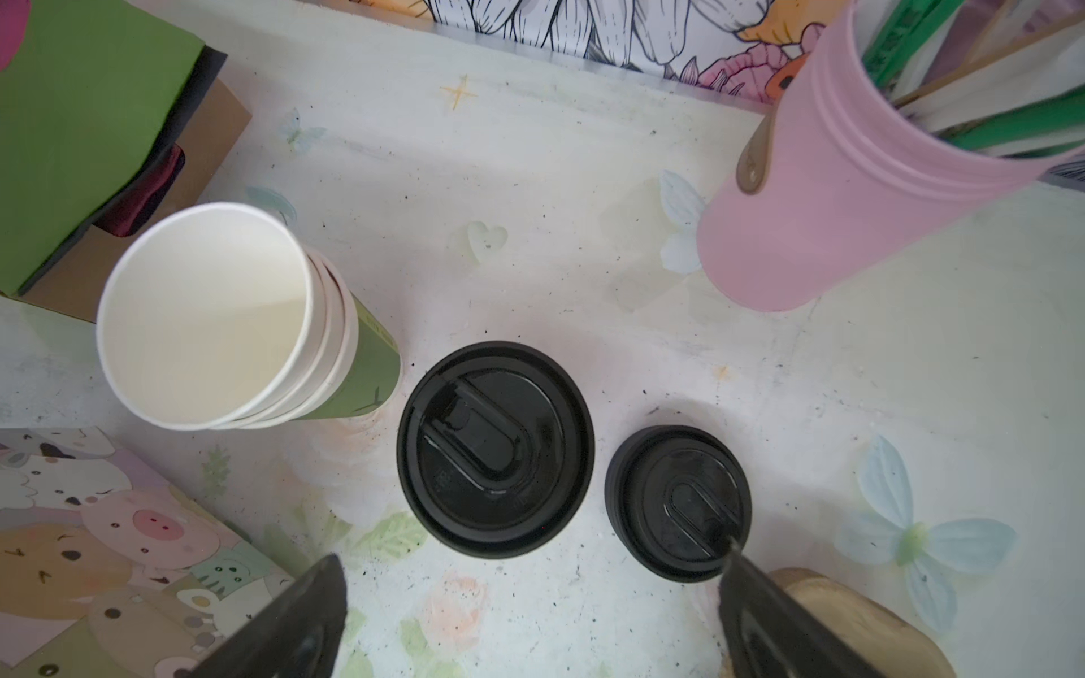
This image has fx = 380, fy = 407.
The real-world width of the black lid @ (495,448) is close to 8.5 cm.
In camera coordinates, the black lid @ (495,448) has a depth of 15.7 cm.
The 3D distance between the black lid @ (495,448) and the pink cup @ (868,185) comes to 19.6 cm.
